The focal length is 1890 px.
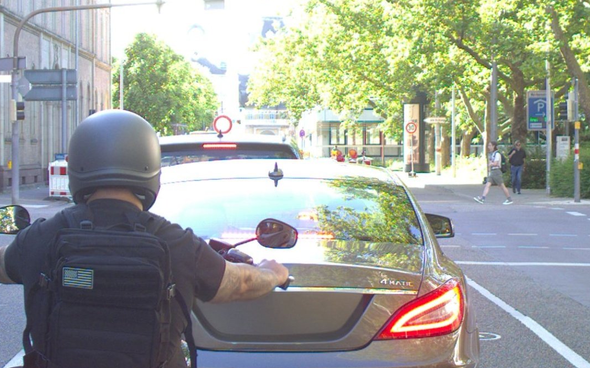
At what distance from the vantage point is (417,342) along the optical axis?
26.2 ft

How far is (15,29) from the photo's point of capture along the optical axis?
2388 inches

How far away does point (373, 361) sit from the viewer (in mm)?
7960

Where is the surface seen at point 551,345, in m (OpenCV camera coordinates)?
(1.97, 1.23, 14.53)

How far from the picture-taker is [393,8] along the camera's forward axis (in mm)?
76516

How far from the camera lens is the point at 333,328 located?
801 centimetres

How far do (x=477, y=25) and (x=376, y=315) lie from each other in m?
62.4

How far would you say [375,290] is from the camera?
26.3ft

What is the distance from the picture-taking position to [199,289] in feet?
16.6

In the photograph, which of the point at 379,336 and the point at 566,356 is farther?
the point at 566,356

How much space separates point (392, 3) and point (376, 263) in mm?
69266

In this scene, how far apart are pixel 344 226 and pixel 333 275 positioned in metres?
0.90

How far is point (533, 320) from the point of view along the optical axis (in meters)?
16.5

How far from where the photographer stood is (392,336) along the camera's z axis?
7996 millimetres

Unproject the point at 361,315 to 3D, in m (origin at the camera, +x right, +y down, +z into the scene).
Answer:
(0.28, 0.55, 7.95)

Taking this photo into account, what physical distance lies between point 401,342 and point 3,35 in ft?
174

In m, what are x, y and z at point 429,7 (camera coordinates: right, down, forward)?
(5.06, -6.59, 71.05)

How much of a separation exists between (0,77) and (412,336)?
4511 cm

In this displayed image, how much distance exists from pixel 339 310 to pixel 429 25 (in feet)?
215
